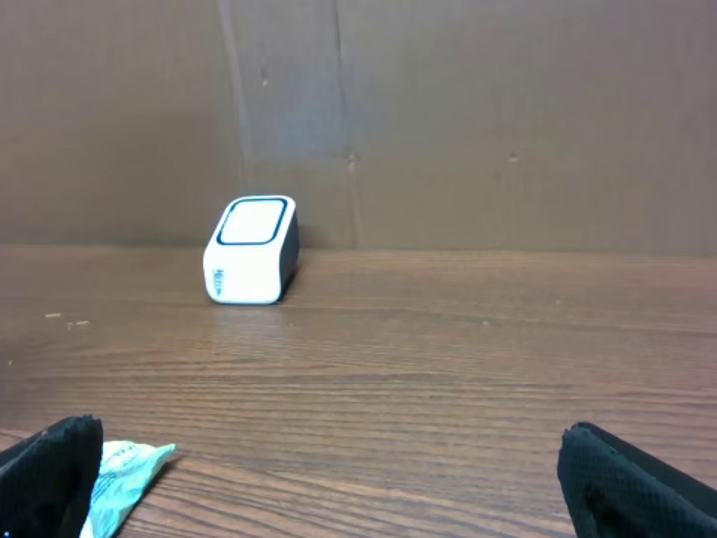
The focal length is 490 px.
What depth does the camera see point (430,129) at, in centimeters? 58.3 cm
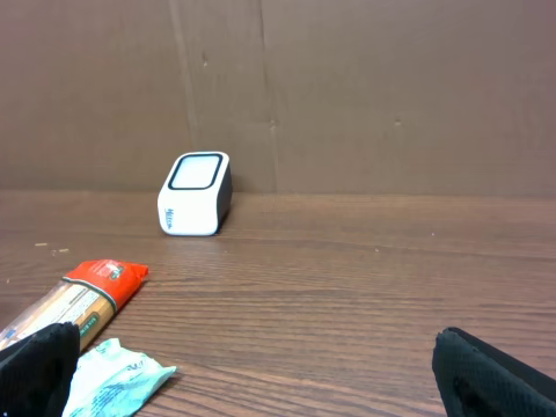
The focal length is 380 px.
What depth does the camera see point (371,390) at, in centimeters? 29.8 cm
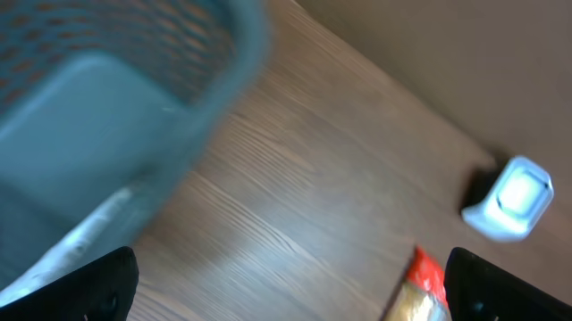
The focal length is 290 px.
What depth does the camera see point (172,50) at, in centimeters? 32.8 cm
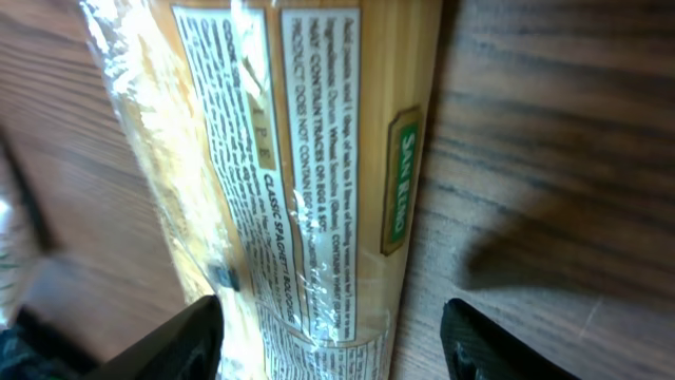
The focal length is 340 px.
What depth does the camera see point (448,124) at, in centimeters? 8.3 cm
